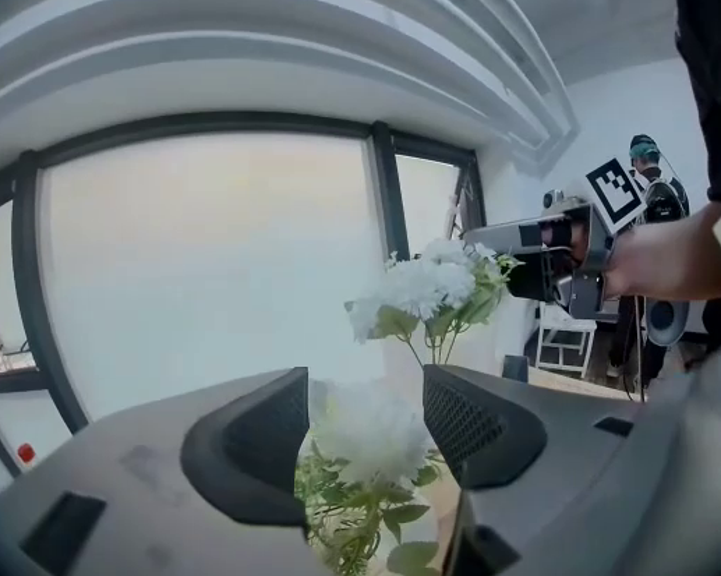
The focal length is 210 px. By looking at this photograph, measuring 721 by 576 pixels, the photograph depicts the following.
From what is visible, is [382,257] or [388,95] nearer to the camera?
[388,95]

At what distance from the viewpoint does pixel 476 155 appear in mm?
1263

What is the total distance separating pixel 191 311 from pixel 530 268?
94.5cm

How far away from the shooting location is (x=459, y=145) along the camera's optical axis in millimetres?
1176

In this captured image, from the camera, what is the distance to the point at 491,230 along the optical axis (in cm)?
17.8

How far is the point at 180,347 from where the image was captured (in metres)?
0.653

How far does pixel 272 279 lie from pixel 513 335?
5.375 feet

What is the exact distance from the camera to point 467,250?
0.621 ft

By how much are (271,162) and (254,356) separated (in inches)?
31.56

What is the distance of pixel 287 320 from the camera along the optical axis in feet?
2.824

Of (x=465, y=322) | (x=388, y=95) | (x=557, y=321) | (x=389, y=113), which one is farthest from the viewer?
(x=557, y=321)

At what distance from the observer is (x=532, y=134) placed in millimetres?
1246

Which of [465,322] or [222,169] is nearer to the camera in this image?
[465,322]

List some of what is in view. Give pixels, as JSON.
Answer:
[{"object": "white bloom", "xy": [359, 430]}]

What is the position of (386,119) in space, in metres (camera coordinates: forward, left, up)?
(0.828, -0.128, 0.814)

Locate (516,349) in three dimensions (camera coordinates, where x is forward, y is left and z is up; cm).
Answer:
(135.5, -116.3, -48.5)

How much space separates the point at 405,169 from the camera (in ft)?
3.712

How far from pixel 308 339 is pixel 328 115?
100.5 cm
